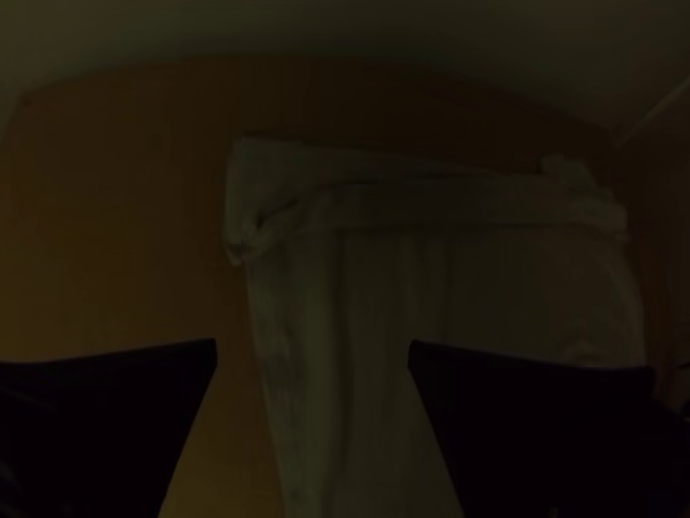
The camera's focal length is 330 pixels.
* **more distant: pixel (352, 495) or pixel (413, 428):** Pixel (413, 428).
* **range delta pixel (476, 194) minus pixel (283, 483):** 14.8 cm.
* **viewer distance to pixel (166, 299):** 23.1 cm.
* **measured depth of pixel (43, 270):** 20.1 cm.
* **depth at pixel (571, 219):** 41.8 cm.
